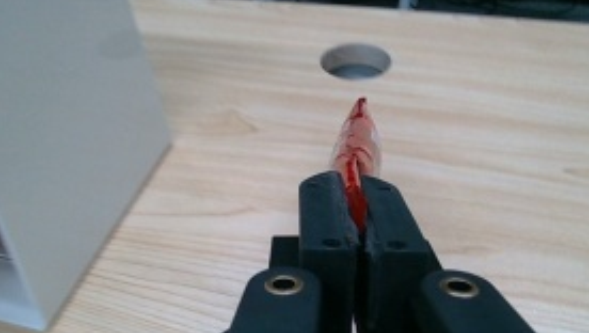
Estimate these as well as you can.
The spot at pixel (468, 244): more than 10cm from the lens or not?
yes
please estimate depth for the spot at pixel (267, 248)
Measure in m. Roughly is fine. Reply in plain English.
The distance from the camera to the spot at pixel (267, 248) is 0.22m.
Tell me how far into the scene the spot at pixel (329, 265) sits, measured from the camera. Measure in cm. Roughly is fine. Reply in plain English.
The estimated depth of the spot at pixel (329, 265) from the camera is 8cm.
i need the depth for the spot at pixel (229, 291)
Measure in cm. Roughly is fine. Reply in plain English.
The range from the camera to the spot at pixel (229, 291) is 20cm.
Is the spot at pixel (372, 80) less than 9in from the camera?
no
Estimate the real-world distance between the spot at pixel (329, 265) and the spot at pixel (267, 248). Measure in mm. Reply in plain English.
The actual distance between the spot at pixel (329, 265) and the spot at pixel (267, 248) is close to 140mm.
